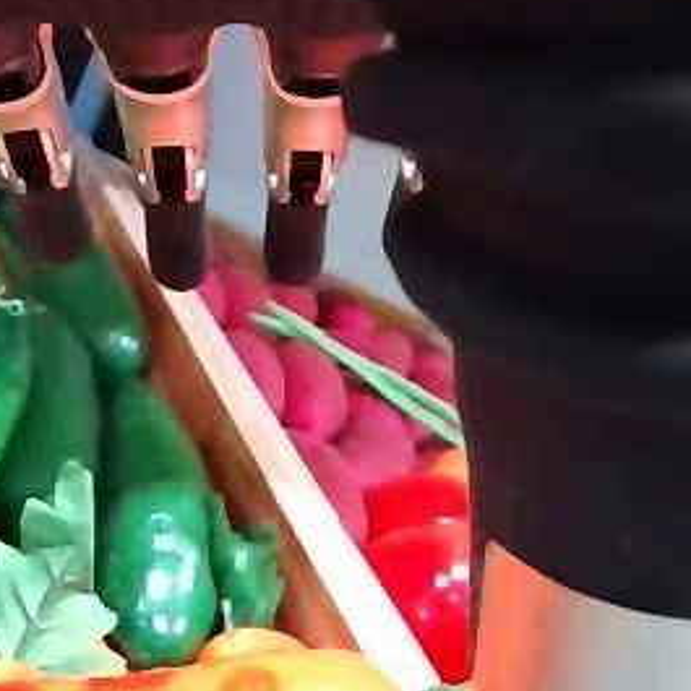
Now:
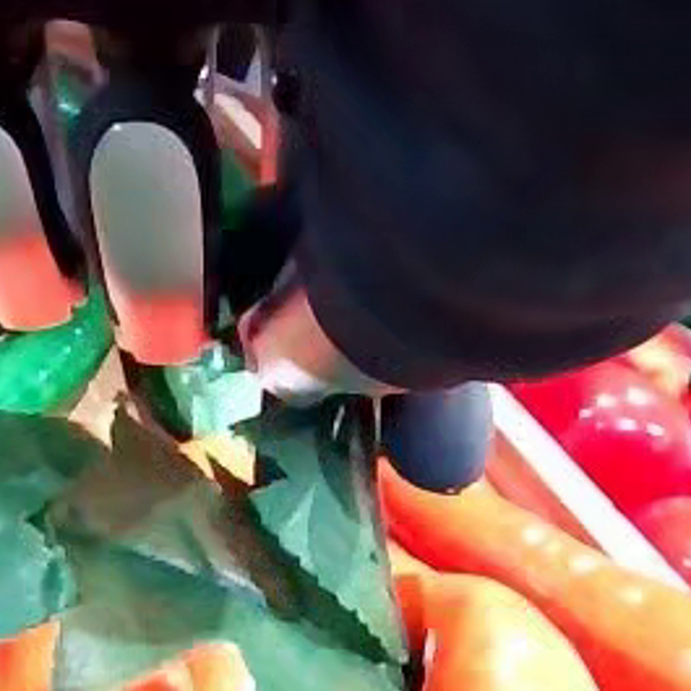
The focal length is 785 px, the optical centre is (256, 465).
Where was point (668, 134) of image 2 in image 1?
on the gripper
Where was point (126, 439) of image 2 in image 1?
moved
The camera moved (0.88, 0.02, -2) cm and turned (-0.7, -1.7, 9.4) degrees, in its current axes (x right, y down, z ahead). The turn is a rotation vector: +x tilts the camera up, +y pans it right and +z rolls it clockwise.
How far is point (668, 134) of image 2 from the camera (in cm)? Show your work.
In image 1: it moves with the camera, so can't triangulate
Estimated depth ≈ 5.0 cm
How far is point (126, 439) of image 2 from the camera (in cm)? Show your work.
In image 1: it moved, so can't triangulate
Estimated depth ≈ 11.4 cm
